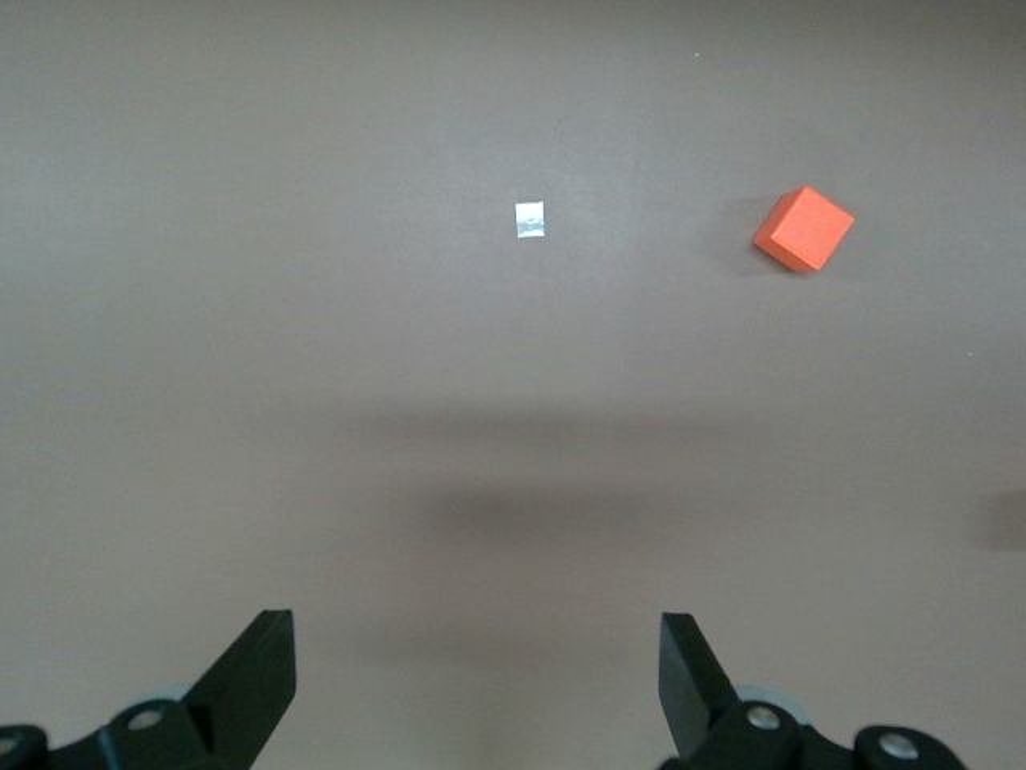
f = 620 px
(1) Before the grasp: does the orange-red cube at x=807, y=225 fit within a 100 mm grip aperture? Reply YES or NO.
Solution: YES
